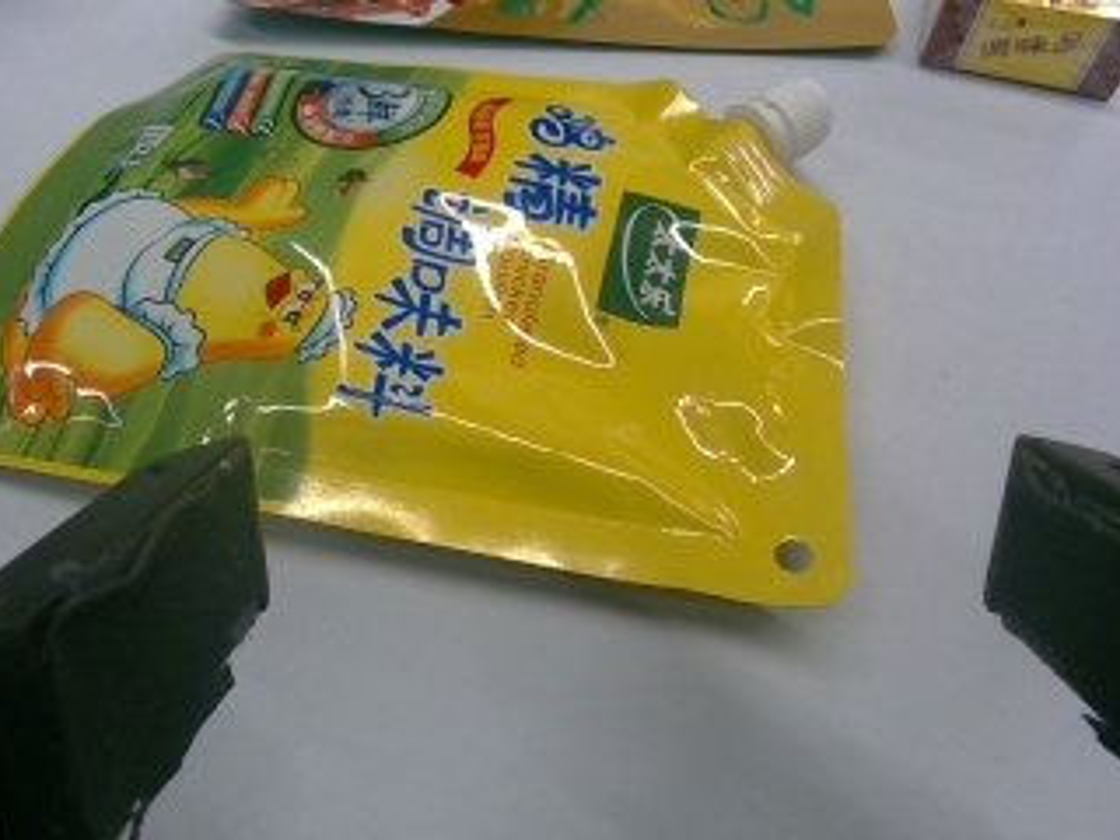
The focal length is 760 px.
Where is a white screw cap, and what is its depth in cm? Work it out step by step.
Position in the image: (789, 113)
Edges: (763, 91), (817, 145)
Apparent span = sqrt((817 - 763)**2 + (145 - 91)**2) = 76 px
True span ~ 2.2 cm
Depth = focal length * true span / apparent span = 760 * 2.2 / 76 = 22.0 cm
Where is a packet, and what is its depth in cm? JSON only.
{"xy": [470, 281], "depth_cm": 16.5}
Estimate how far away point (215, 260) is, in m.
0.169
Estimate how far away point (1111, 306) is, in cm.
19.2
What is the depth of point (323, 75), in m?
0.210
